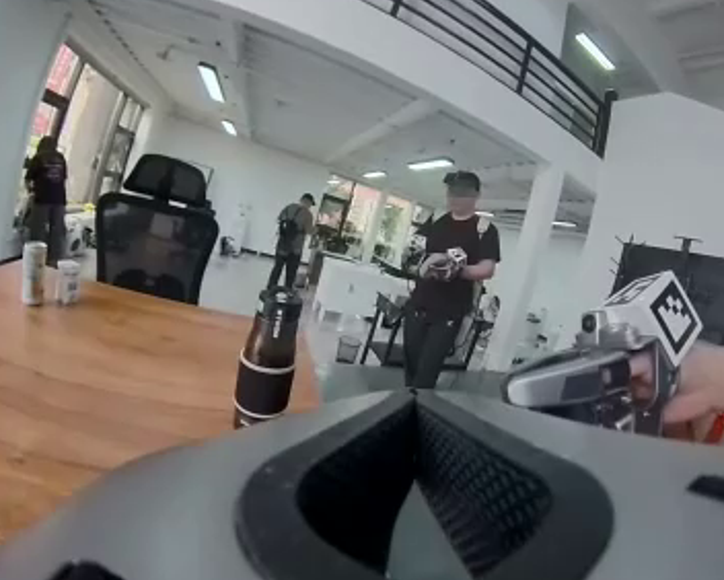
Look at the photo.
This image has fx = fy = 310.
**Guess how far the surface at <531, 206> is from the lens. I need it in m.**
2.99 m

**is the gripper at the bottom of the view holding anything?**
no, there's nothing between its jaws.

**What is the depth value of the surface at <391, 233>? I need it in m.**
5.48 m

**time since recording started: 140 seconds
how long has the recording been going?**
it's been going for 140 seconds.

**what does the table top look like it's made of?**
wood

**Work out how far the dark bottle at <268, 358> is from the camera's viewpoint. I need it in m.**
0.48 m

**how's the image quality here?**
a bit soft and grainy, but bright

